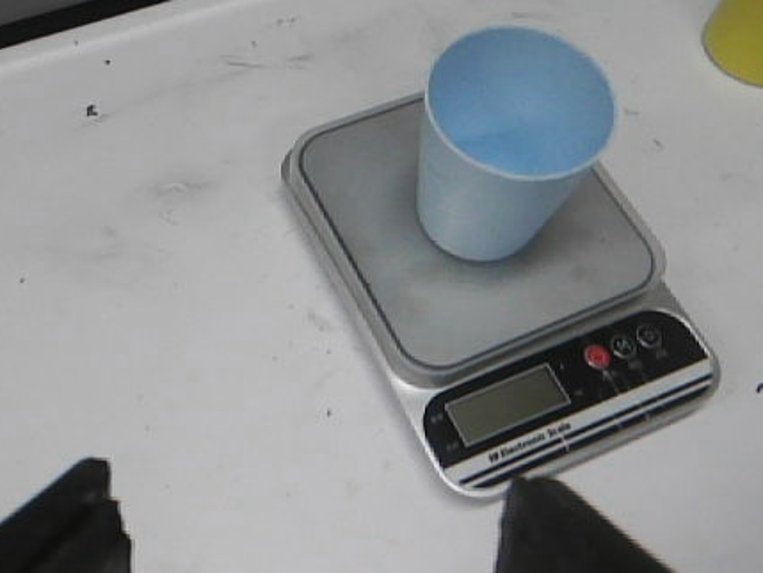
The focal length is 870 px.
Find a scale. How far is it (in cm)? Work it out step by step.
Location: (539, 358)
Edge pixels: (370, 340), (627, 202)
Size in pixels = sqrt((627 - 370)**2 + (340 - 202)**2) = 292 px
Real size ~ 14.5 cm
Distance = focal length * real size / size in pixels = 870 * 14.5 / 292 = 43.2 cm
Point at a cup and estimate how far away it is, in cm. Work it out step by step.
Location: (520, 111)
Edge pixels: (425, 231), (567, 42)
Size in pixels = sqrt((567 - 425)**2 + (231 - 42)**2) = 236 px
Real size ~ 9.8 cm
Distance = focal length * real size / size in pixels = 870 * 9.8 / 236 = 36.1 cm
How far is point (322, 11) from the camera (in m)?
0.52
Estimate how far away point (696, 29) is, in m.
0.53
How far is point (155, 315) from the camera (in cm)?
42.1
